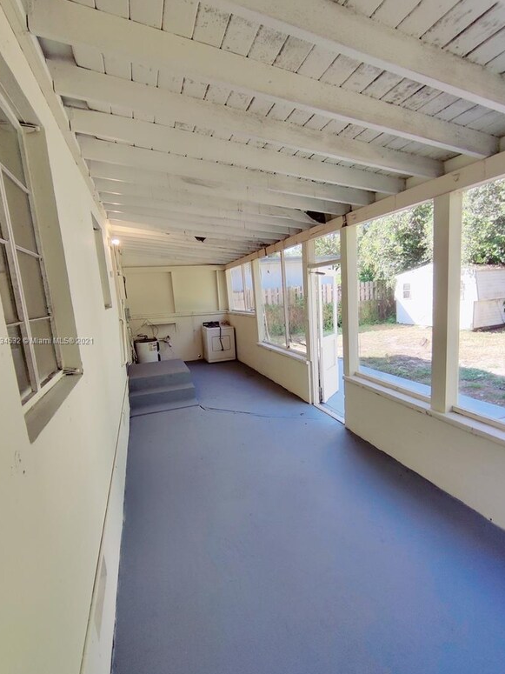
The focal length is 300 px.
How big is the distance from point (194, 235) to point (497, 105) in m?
4.03

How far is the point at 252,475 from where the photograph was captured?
8.77 feet

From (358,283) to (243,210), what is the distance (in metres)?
1.45

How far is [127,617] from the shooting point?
152cm

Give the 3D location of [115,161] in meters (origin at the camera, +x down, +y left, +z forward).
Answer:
(-1.26, 0.99, 2.21)

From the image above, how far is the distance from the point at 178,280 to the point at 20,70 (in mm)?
6374

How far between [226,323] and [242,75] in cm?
649

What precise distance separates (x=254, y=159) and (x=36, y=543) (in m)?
2.24

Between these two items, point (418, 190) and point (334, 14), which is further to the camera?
point (418, 190)

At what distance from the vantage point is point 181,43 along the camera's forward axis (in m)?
1.20

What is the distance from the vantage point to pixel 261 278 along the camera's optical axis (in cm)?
557

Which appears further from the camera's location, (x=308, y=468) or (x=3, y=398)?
(x=308, y=468)

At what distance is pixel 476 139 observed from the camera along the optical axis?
1.74 m

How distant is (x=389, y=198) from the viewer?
100 inches

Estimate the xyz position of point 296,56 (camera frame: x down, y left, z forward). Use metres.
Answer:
(-1.17, -0.19, 1.27)

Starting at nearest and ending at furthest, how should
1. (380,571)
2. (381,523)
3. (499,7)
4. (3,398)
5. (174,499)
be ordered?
(3,398)
(499,7)
(380,571)
(381,523)
(174,499)

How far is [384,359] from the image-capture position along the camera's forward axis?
2.97 m

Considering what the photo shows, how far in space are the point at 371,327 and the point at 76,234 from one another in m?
2.64

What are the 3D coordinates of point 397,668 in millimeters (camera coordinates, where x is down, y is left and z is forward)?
(1397, -614, 1238)

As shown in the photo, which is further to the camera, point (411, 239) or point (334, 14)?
point (411, 239)

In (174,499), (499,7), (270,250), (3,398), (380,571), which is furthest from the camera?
(270,250)

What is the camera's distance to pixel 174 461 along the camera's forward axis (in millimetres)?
3006

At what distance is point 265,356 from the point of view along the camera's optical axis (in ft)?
18.6
